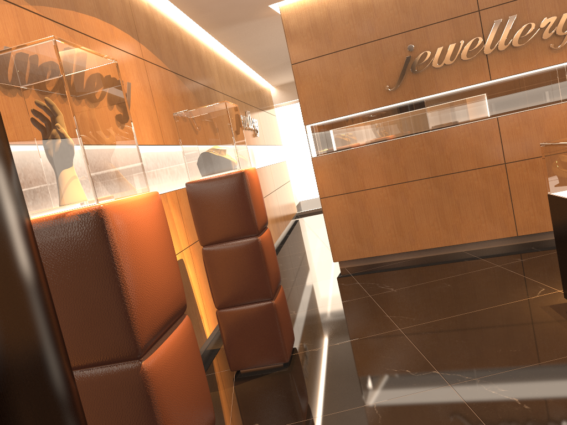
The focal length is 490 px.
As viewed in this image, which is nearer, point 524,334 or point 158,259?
point 158,259

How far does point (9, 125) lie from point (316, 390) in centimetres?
247

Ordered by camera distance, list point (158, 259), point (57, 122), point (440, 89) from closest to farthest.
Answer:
point (57, 122) → point (158, 259) → point (440, 89)

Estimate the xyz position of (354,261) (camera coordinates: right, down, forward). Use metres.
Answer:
(0.90, 0.62, 6.18)

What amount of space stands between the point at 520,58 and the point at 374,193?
2123 millimetres

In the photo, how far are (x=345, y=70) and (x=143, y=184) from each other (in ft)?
14.6

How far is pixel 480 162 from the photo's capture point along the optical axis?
5.50 m

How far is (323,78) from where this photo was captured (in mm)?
5856

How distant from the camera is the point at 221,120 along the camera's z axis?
137 inches

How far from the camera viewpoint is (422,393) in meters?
2.88

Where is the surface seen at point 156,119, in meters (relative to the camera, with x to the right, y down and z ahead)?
(-1.09, -0.80, 4.22)

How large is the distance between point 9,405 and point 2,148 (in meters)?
0.18

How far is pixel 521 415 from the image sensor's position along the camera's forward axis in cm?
247

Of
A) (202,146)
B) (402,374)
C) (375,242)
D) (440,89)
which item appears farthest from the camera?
(375,242)

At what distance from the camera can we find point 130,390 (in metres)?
1.50

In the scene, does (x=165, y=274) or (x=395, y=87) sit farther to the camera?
(x=395, y=87)

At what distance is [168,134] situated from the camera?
4.43 meters

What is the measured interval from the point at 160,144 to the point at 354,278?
2711 millimetres

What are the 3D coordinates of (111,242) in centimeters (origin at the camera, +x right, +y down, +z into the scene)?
(-51, 9, 145)

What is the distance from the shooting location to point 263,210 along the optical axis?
3.79m

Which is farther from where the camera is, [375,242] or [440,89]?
[375,242]

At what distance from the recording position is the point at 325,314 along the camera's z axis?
15.2 feet

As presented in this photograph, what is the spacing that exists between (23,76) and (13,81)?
36 mm
